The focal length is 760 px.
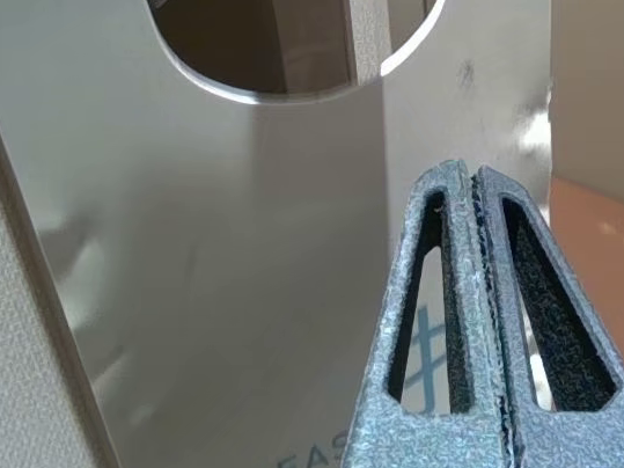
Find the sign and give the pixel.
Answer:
[182, 254]

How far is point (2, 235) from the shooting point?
0.511ft

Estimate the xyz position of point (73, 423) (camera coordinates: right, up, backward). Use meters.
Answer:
(-0.053, -0.043, -0.180)

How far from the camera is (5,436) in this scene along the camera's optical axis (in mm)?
171

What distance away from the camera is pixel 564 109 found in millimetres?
966

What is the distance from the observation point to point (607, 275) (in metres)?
0.79

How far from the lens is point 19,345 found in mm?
165

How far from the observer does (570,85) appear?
37.17 inches

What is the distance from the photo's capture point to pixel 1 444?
171 millimetres

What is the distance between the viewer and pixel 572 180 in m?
1.00
